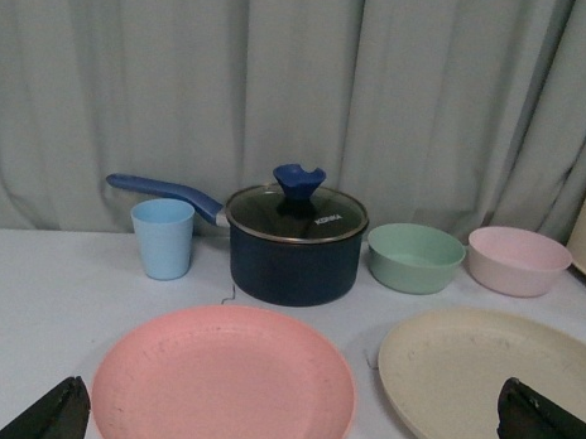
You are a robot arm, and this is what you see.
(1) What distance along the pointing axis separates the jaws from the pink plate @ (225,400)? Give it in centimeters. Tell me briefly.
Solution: The approach depth from the fingertips to the pink plate @ (225,400) is about 25.9 centimeters.
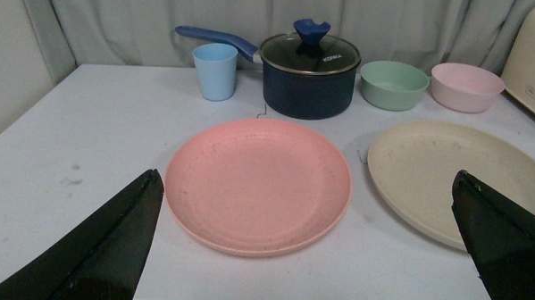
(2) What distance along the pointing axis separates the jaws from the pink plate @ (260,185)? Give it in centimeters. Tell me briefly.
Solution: The approach depth from the fingertips to the pink plate @ (260,185) is about 26.0 centimeters.
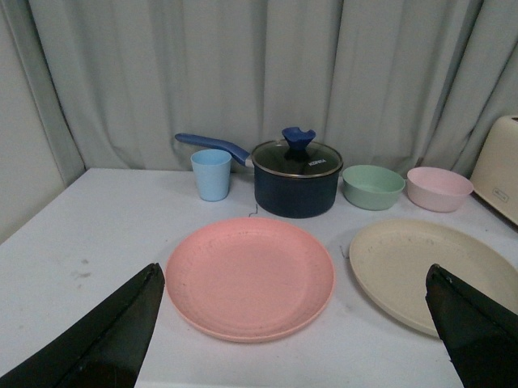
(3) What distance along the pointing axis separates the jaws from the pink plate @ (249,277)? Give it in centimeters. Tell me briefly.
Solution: The approach depth from the fingertips to the pink plate @ (249,277) is about 26.0 centimeters.
